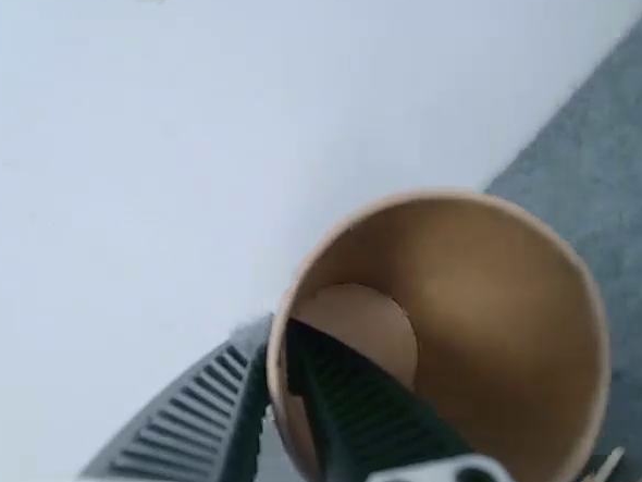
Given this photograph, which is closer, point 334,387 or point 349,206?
point 334,387

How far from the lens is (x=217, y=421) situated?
0.09m

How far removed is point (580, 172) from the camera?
0.48m

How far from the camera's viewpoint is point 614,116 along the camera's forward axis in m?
0.49

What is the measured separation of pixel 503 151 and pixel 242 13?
0.32 m

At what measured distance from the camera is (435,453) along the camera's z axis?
0.09 meters

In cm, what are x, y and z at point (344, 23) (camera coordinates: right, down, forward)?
(1.9, -17.3, 39.6)

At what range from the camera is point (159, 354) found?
422 millimetres

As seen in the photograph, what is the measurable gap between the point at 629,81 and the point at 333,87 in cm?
32.2

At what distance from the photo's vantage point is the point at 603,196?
44.8cm

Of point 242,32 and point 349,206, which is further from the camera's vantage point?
point 349,206

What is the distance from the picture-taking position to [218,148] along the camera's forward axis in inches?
15.02

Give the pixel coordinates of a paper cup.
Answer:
(479, 312)

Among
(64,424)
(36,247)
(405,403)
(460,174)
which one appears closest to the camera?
(405,403)

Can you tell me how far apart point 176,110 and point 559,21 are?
398mm

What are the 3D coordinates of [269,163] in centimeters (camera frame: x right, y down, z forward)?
(-4.3, -6.4, 40.7)

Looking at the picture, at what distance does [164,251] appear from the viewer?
39.0cm

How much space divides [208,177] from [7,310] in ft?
0.57
